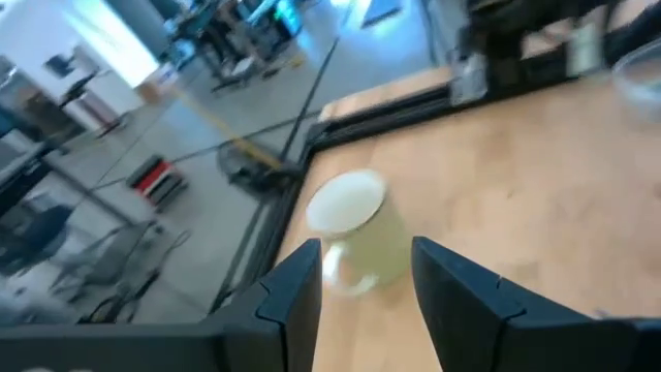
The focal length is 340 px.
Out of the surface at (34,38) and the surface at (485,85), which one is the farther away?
The surface at (34,38)
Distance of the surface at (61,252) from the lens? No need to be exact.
2.7 meters
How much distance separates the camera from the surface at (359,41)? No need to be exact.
3.4 meters
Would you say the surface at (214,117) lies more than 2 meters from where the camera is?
Yes
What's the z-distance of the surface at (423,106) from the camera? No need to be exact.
0.6 meters
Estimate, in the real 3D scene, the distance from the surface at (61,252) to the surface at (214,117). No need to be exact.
2.1 meters
